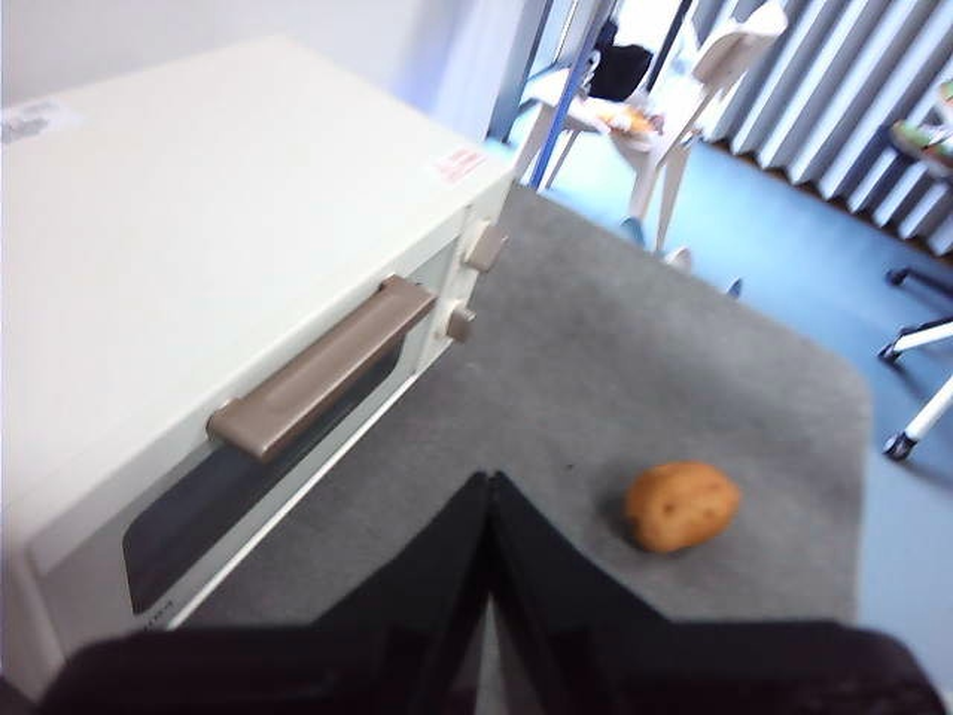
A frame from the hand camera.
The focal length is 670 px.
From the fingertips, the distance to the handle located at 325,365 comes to 197 mm.
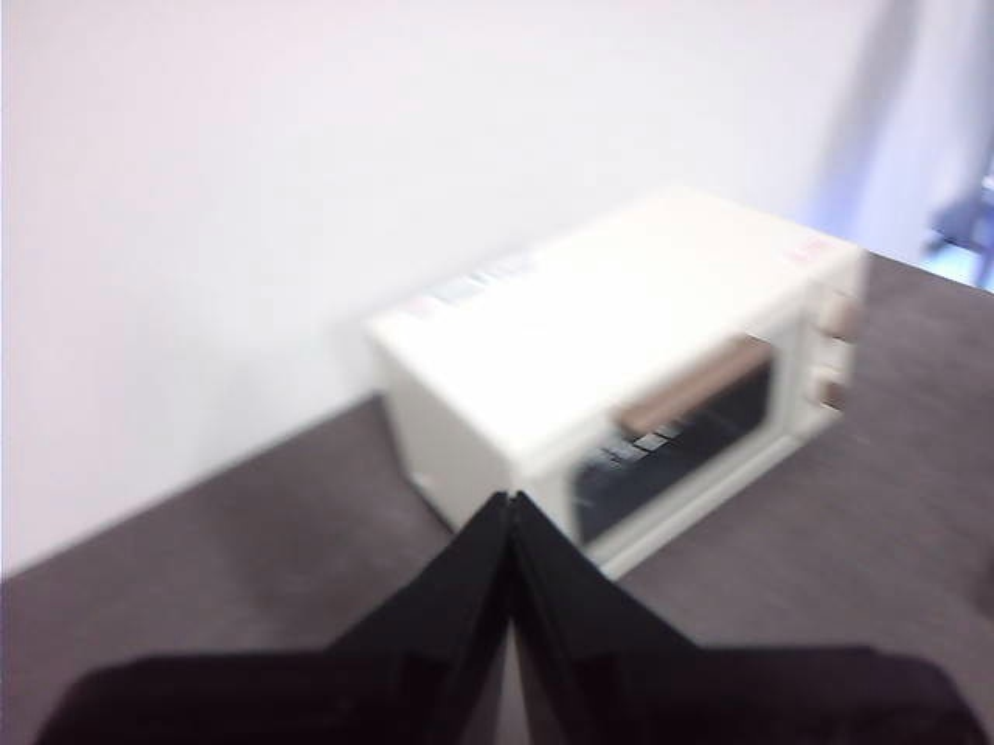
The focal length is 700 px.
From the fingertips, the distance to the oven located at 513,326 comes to 418 mm.
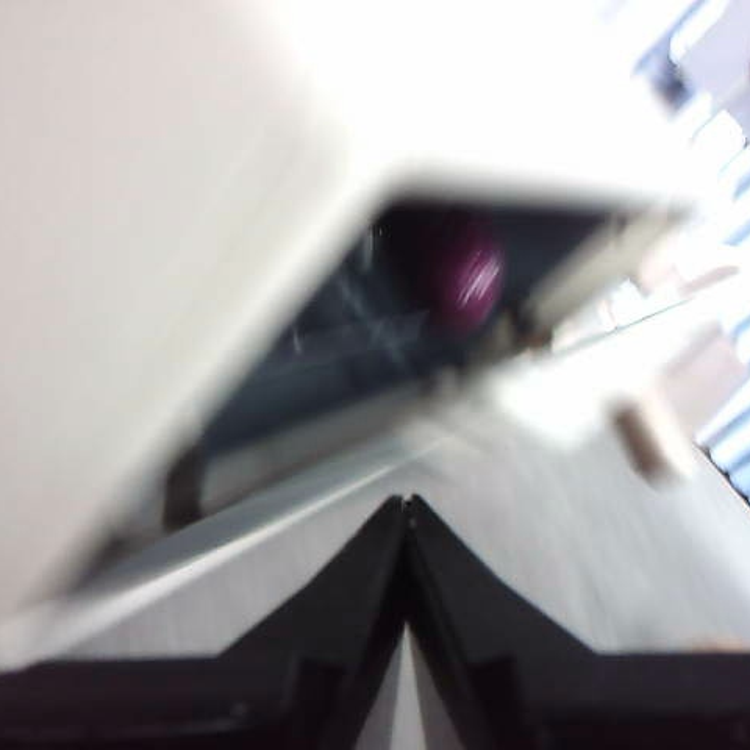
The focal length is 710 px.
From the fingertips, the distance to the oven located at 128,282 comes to 67 mm.
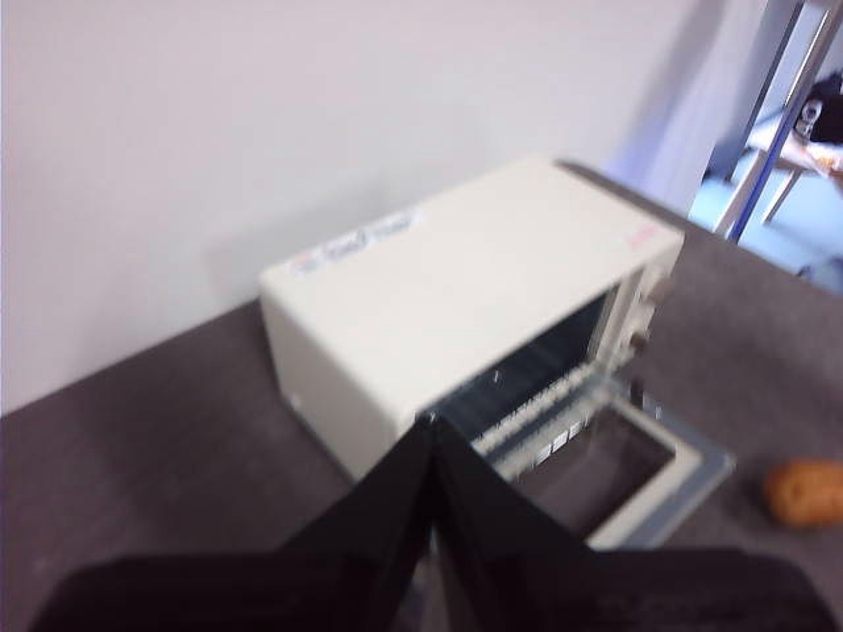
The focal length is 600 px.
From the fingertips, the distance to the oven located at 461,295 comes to 390 mm.
